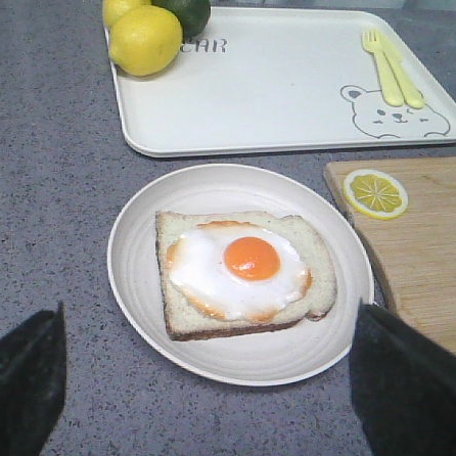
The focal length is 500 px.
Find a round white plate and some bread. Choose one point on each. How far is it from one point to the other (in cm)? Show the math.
Round white plate: at (290, 355), depth ≈ 35.1 cm
Bread: at (186, 324), depth ≈ 34.1 cm
Offset in the image plane ≈ 7.6 cm
Depth offset = 35.1 - 34.1 = 1.0 cm
Distance = sqrt(offset in the image plane^2 + depth offset^2) = sqrt(7.6^2 + 1.0^2) = 7.7 cm
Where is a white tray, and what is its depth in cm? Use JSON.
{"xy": [272, 79], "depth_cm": 57.6}
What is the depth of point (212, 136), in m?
0.496
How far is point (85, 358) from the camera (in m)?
0.334
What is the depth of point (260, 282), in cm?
36.3
